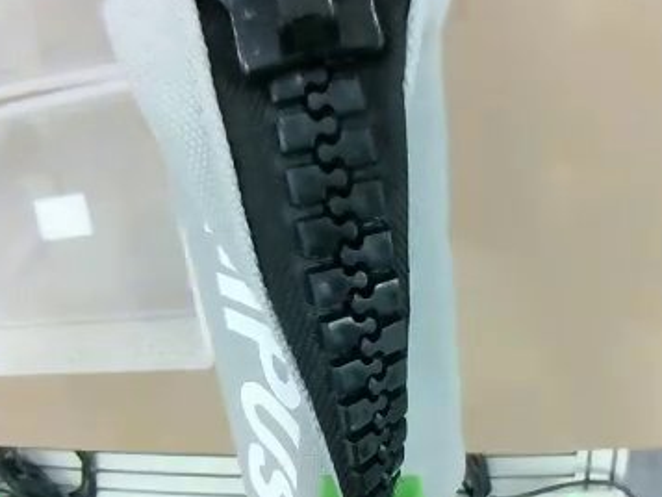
Q: What's the distance from my viewpoint to the spot at pixel <26, 360>, in cm? Roughly is fine.
A: Around 52 cm.
Q: So how far is the spot at pixel <17, 264> from the spot at pixel <204, 397>, in cm? Roughly is fine.
A: Around 21 cm.
Q: Tell me the distance from the viewpoint to the spot at pixel <581, 397>. Report lengths in cm. Roughly is fine.
A: Around 53 cm.
Q: The spot at pixel <158, 110>: less than 20 cm from camera?
A: Yep.
Q: Check whether the distance from the camera to the spot at pixel <36, 104> is below 90 cm.
A: Yep.
